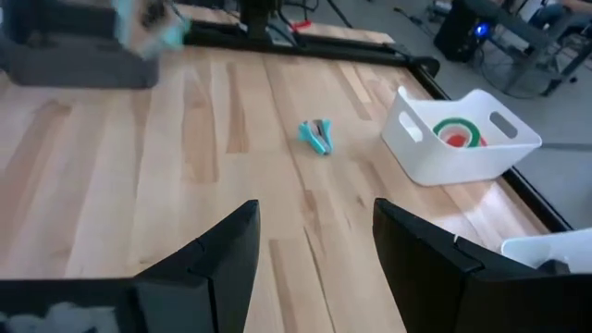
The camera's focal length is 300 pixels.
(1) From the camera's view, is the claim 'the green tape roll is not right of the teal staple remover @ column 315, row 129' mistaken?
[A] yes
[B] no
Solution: A
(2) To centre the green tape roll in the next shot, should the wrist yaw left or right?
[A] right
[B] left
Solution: A
